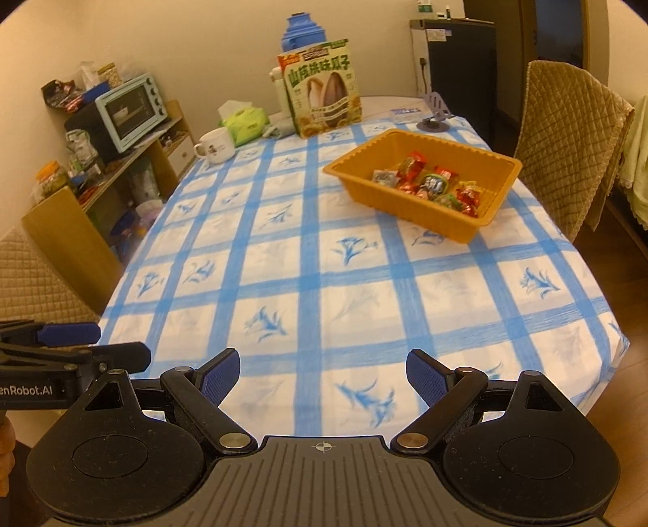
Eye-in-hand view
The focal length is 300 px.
Could you estimate how far the toaster oven at 130,110 is from the camera?
Options: 1983 millimeters | 3731 millimeters | 1054 millimeters | 7021 millimeters
Answer: 1054 millimeters
Could you estimate how far the surface at 277,405 is from the camera?
Options: 291 millimeters | 66 millimeters | 139 millimeters
Answer: 291 millimeters
Could you estimate how far the big sunflower-seed bag at 322,95 is from the camera?
Options: 672 millimeters | 410 millimeters
Answer: 672 millimeters
Could you estimate how far the surface at 113,218 is from the camera?
Options: 1260 millimeters | 4887 millimeters | 640 millimeters | 2482 millimeters
Answer: 1260 millimeters
Could you estimate how far the orange tray at 409,207 is from the camera?
Options: 403 millimeters | 247 millimeters
Answer: 403 millimeters
Could you estimate how far the phone stand at 435,116 is from the camera?
Options: 617 millimeters | 414 millimeters | 187 millimeters | 278 millimeters
Answer: 617 millimeters
Please compute the straight-line distance between the surface at 410,81 and the surface at 427,295.
Options: 2791 millimeters | 1320 millimeters
Answer: 1320 millimeters
